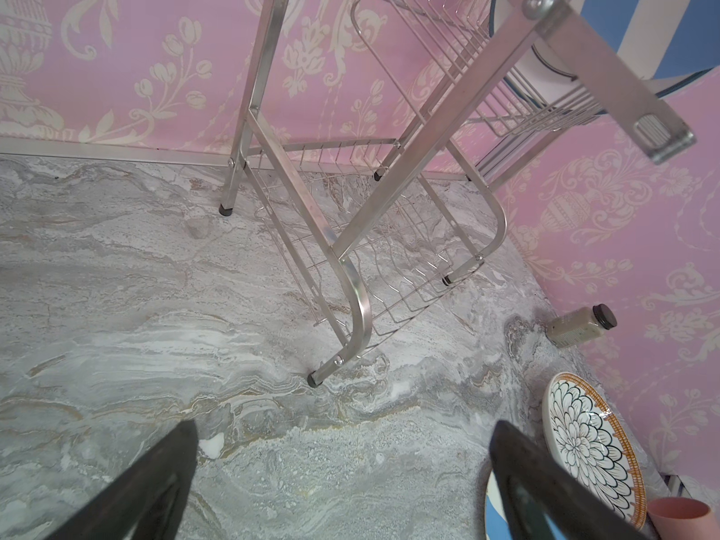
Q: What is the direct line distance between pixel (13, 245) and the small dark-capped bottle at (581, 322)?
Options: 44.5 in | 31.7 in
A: 31.7 in
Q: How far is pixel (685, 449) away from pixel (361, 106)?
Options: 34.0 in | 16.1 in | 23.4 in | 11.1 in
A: 34.0 in
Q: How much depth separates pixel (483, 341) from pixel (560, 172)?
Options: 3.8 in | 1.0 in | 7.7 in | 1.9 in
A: 7.7 in
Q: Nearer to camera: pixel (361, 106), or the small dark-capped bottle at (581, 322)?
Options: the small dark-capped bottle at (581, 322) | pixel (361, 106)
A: pixel (361, 106)
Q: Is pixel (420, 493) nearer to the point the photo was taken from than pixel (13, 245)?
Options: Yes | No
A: No
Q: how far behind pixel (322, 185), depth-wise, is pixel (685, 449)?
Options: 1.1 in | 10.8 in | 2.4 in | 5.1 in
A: 5.1 in
